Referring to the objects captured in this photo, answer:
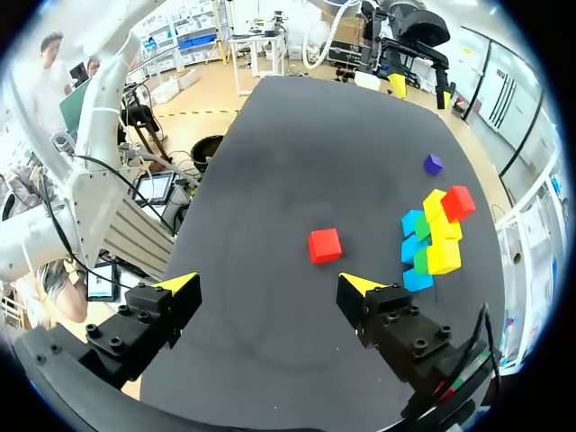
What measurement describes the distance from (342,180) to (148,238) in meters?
0.568

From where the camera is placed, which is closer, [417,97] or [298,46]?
[417,97]

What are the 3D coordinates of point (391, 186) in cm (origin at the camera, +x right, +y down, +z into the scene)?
(19.7, -3.8, 27.8)

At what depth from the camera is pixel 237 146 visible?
0.330 metres

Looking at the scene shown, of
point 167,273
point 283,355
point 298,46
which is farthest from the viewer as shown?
point 298,46

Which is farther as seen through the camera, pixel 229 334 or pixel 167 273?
pixel 167 273

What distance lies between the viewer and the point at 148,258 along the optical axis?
50.3cm

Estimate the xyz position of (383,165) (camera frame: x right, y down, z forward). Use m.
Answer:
(0.199, -0.081, 0.303)

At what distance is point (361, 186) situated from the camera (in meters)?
0.278

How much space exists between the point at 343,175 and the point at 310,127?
0.447 feet

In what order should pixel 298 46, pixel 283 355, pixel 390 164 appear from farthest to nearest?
pixel 298 46 > pixel 390 164 > pixel 283 355

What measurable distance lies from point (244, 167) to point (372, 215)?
8.31 inches

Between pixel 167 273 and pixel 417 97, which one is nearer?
pixel 167 273

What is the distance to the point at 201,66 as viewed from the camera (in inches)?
117.45

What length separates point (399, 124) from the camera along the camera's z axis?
383 mm

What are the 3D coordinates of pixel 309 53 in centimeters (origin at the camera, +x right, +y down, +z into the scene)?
(63.1, -291.9, 263.7)

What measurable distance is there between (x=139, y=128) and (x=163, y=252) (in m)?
1.124

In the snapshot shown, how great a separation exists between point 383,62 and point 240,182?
391.0cm

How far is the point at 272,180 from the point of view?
11.25 inches

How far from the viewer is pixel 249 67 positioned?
2.560 metres

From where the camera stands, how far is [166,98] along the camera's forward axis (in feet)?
6.761

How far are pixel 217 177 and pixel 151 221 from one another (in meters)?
0.383

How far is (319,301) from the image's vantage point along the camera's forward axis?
195mm
